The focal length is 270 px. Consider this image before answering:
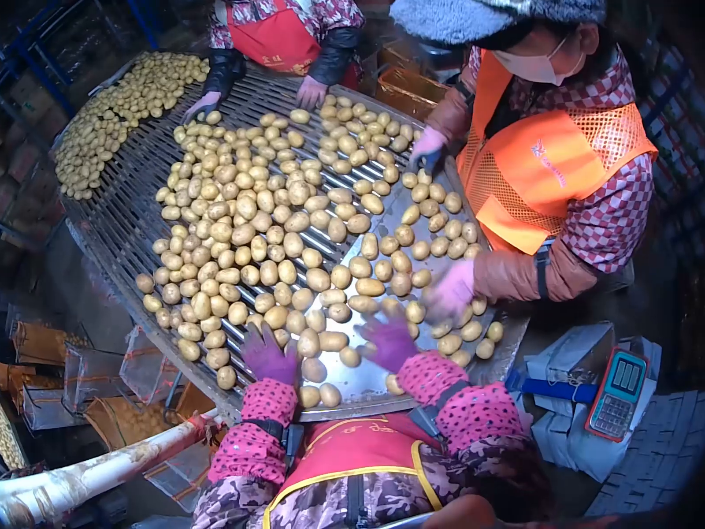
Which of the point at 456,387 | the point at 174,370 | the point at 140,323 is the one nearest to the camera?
the point at 456,387

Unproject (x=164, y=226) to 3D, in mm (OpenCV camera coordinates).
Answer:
(-569, -120, 678)

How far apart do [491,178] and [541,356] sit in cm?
98.6

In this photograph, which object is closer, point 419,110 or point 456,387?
point 456,387

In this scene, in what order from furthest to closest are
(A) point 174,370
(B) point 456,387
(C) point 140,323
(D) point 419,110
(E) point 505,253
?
(D) point 419,110 > (A) point 174,370 > (C) point 140,323 > (E) point 505,253 > (B) point 456,387

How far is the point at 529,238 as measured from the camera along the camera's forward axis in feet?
1.761

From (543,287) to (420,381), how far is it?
0.315 meters

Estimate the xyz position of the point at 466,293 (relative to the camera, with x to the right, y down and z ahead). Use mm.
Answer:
(258, 65, 575)

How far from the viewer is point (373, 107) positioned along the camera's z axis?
2.569ft

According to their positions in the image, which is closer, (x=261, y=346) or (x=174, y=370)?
(x=261, y=346)

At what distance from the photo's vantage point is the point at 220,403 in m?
0.525

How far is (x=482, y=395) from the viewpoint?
363mm

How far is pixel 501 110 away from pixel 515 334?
673mm

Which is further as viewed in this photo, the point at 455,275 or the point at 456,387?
the point at 455,275

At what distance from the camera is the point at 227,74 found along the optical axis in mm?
739

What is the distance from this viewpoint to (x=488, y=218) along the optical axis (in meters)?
0.528

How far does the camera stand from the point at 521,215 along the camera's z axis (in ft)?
1.453

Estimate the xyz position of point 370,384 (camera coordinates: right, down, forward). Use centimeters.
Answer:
(4.6, 28.9, 61.1)

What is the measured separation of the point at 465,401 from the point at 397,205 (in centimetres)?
52.6

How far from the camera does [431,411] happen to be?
42.7 cm

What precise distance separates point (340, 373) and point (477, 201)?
1.726 ft

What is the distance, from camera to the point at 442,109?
23.15 inches

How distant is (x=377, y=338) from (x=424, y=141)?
1.677 ft
